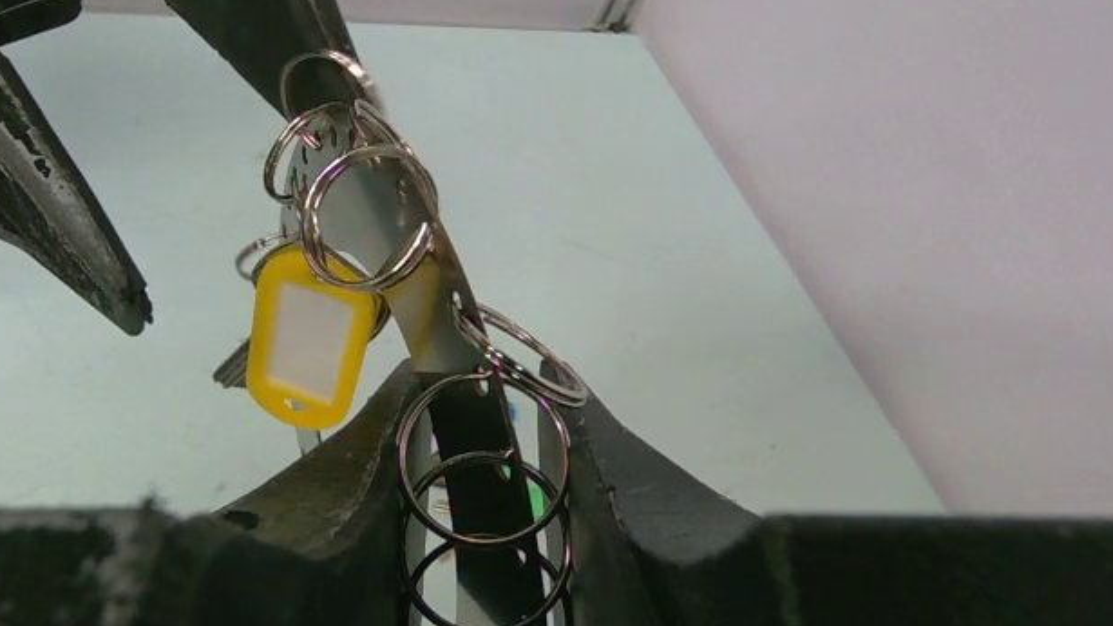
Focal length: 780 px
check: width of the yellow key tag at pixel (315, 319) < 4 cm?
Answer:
Yes
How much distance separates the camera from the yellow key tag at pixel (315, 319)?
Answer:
Approximately 5.7 in
